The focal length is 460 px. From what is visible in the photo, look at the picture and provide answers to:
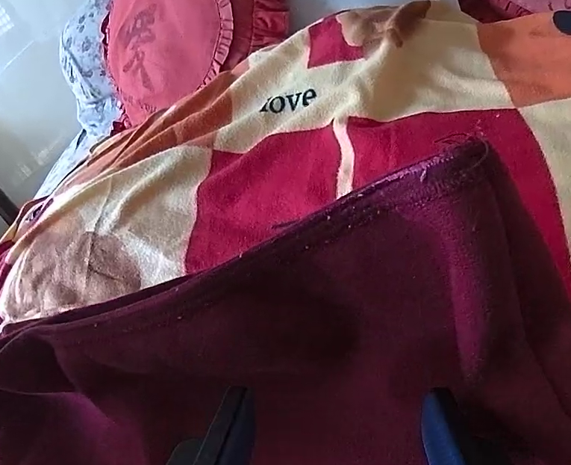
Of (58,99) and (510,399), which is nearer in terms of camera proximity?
(510,399)

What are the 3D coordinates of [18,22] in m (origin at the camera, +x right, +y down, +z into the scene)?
(-0.839, -0.671, 1.153)

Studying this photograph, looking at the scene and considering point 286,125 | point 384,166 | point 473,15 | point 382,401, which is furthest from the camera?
point 473,15

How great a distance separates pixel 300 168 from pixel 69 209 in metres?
0.23

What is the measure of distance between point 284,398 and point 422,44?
325 millimetres

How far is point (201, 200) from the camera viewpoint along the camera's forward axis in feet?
1.23

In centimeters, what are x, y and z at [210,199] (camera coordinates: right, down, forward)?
(-6.1, -2.7, 37.1)

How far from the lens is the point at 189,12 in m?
0.57

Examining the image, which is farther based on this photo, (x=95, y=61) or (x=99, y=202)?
(x=95, y=61)

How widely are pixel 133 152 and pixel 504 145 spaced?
333mm

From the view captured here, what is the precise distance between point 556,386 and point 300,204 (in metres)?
0.24

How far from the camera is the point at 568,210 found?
20.6cm

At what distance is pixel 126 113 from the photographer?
75.9 cm

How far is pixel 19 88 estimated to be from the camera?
1.33 metres

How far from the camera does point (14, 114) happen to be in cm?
141.3

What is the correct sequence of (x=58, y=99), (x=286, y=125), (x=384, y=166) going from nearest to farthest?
(x=384, y=166)
(x=286, y=125)
(x=58, y=99)

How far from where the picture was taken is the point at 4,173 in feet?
5.34

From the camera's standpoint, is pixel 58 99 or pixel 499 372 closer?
pixel 499 372

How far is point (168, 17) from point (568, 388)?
0.66 metres

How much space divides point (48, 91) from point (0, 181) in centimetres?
56.4

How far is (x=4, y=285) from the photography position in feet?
1.47

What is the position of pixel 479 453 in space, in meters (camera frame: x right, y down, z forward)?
(0.040, 0.045, 0.081)

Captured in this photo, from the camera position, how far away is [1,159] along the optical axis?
157.4 cm
